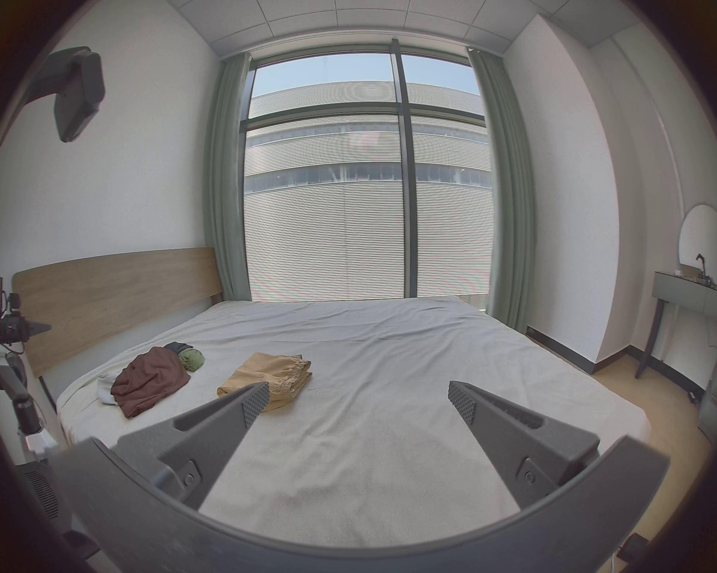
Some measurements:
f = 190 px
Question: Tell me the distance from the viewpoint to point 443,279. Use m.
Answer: approximately 1.51m

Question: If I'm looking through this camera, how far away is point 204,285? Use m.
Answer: approximately 1.27m

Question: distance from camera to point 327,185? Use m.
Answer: approximately 1.46m

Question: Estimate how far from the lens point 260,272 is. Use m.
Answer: approximately 1.57m

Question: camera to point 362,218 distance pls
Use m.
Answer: approximately 1.52m

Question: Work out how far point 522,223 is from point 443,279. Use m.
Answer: approximately 0.85m

